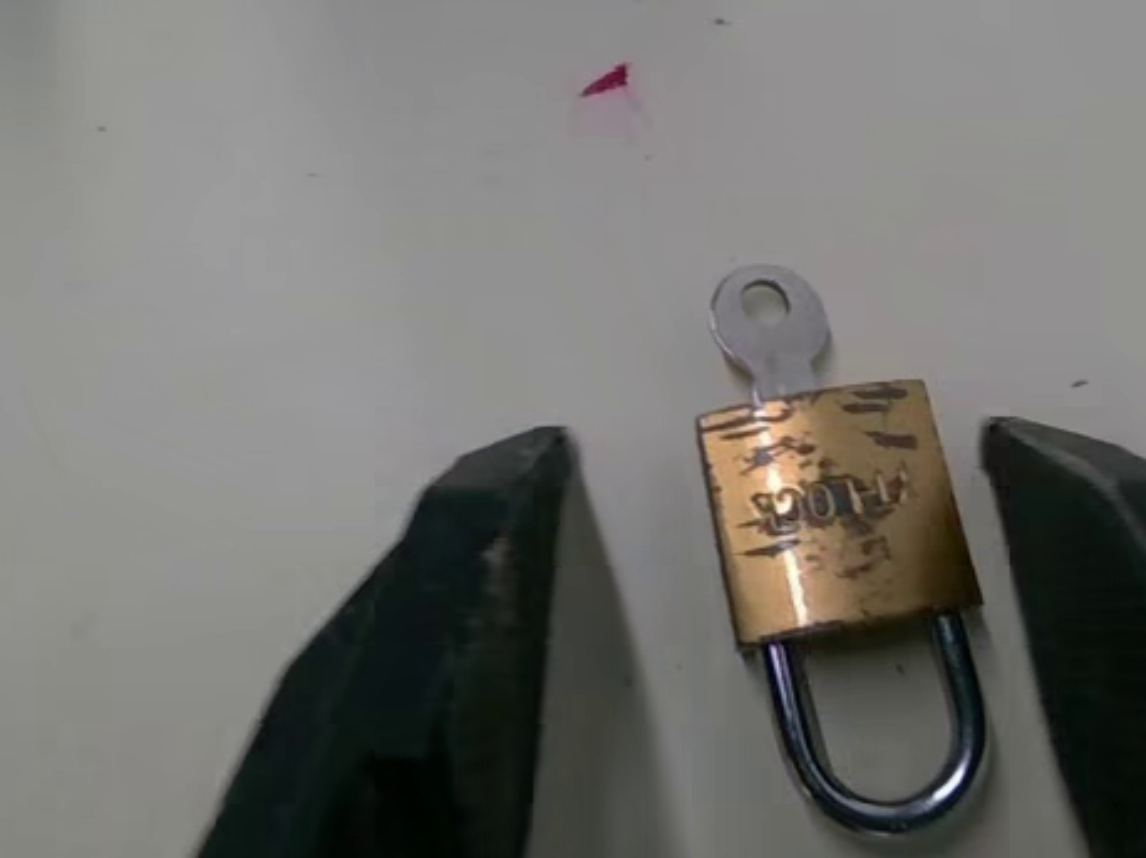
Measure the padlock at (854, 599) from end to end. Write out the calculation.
Physical span: about 5.9 cm
Endpoints: (789, 272), (901, 831)
Span in the image = sqrt((901 - 789)^2 + (831 - 272)^2) = 570 px
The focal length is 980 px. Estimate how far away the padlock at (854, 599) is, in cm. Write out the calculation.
Depth = focal length * physical span / span in the image = 980 * 5.9 / 570 = 10.1 cm
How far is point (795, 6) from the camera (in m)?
0.13
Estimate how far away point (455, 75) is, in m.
0.12
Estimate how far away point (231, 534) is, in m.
0.10
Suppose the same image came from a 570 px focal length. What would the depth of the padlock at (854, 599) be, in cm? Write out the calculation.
Depth = focal length * physical span / span in the image = 570 * 5.9 / 570 = 5.9 cm
